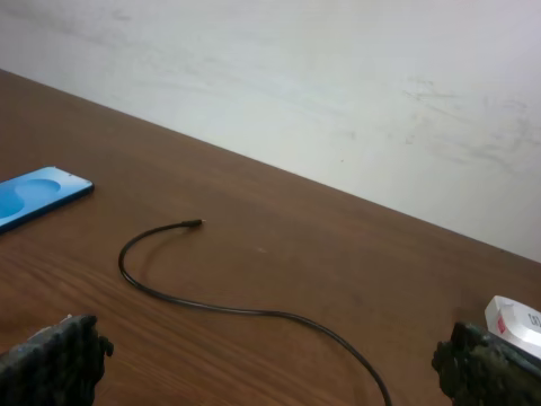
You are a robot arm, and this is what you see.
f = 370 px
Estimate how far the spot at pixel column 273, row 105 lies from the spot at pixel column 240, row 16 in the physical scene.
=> 14.8 cm.
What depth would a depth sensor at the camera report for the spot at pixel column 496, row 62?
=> 48.5 cm.
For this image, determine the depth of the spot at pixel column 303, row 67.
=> 57.7 cm.
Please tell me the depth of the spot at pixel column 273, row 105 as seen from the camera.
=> 61.9 cm.
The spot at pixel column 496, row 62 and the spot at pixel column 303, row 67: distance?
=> 27.0 cm.
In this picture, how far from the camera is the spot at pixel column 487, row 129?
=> 52.0 cm.
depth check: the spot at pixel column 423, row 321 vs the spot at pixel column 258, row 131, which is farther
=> The spot at pixel column 258, row 131.
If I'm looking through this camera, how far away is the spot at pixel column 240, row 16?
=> 58.1 cm.
